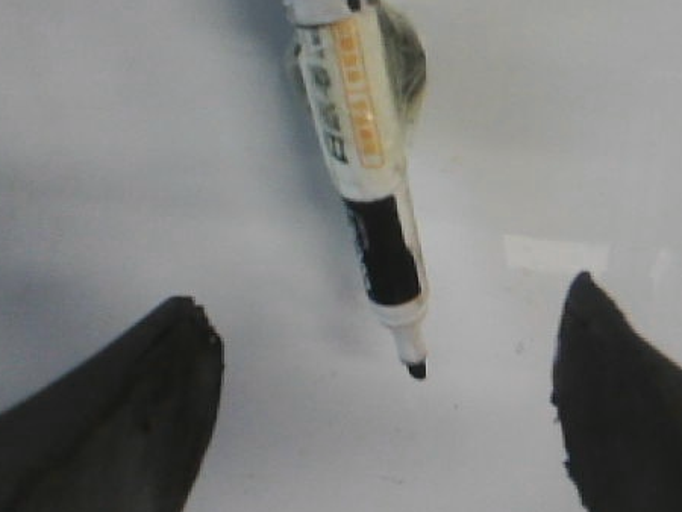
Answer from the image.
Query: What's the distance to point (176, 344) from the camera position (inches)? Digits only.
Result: 4.3
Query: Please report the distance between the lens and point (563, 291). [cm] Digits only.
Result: 20.6
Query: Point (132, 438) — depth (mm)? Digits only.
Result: 94
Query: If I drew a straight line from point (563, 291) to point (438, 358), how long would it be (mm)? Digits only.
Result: 43
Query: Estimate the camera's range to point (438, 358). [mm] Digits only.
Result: 224
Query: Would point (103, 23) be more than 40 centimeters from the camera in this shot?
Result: No.
